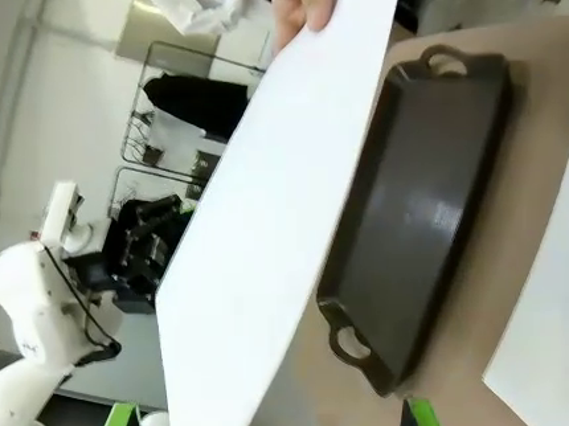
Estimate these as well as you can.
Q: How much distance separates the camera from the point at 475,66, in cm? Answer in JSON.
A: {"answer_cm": 50.0}
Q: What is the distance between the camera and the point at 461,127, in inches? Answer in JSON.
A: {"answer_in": 20.6}
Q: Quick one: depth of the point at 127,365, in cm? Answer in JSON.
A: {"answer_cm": 435.7}
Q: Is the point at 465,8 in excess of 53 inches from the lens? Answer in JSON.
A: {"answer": true}
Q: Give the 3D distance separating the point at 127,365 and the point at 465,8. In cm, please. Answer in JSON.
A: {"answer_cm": 415.1}
